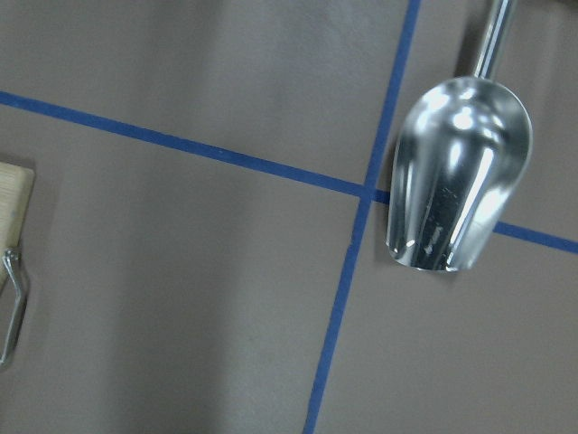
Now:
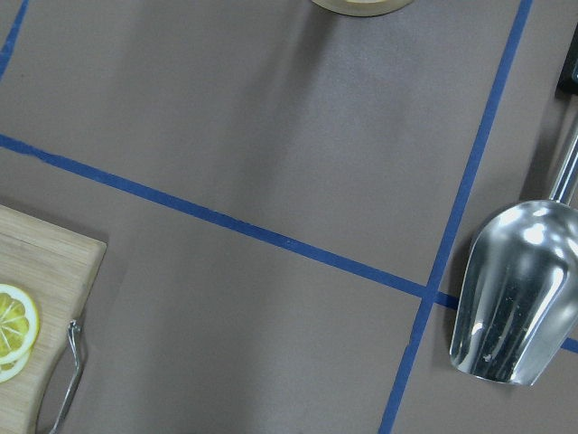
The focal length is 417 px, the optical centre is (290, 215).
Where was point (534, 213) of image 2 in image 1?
[460, 97]
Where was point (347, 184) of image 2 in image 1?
[276, 89]
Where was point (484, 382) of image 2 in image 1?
[426, 272]
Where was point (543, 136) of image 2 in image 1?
[472, 22]
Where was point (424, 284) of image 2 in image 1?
[361, 183]
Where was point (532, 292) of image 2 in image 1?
[463, 177]
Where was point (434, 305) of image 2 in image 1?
[373, 202]
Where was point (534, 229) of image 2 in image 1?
[462, 113]
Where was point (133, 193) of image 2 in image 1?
[55, 116]
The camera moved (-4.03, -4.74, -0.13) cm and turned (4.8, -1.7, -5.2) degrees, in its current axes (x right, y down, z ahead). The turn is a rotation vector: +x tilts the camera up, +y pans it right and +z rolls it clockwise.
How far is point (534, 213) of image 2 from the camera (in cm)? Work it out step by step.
Same point in image 1: (460, 97)
Lens distortion: small
Corrected for the turn = (460, 97) rotated by (-4.8, 1.7, 5.2) degrees = (480, 149)
Shift in y = 149 - 213 = -64 px
Pixels from centre = 149 - 215 = -66 px
Depth = (focal length * move down - pixels from centre * move ahead) / shift = (417 * (-4.74) - (-66) * (-0.13)) / (-64) = (-1976.58 - 8.58) / (-64) = -1985.16 / (-64) = 31.0 cm
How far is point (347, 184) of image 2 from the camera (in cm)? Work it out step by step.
Same point in image 1: (276, 89)
Lens distortion: small
Corrected for the turn = (276, 89) rotated by (-4.8, 1.7, 5.2) degrees = (298, 126)
Shift in y = 126 - 184 = -58 px
Pixels from centre = 126 - 215 = -89 px
Depth = (focal length * move down - pixels from centre * move ahead) / shift = (417 * (-4.74) - (-89) * (-0.13)) / (-58) = (-1976.58 - 11.57) / (-58) = -1988.15 / (-58) = 34.3 cm
